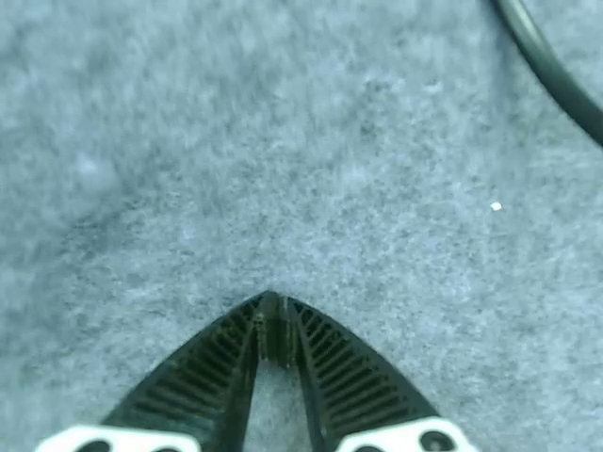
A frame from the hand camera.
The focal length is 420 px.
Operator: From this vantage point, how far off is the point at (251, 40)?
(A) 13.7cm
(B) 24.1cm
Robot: (A) 13.7cm
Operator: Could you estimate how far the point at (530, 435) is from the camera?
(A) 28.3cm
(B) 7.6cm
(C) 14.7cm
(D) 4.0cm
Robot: (C) 14.7cm
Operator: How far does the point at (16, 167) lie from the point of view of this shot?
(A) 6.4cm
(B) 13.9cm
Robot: (B) 13.9cm
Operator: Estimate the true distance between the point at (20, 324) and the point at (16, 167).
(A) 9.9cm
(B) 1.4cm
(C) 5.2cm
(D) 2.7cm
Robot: (C) 5.2cm
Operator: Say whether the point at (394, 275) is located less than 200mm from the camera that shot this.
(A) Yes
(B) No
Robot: (A) Yes
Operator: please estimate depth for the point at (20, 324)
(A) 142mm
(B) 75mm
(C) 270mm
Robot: (A) 142mm
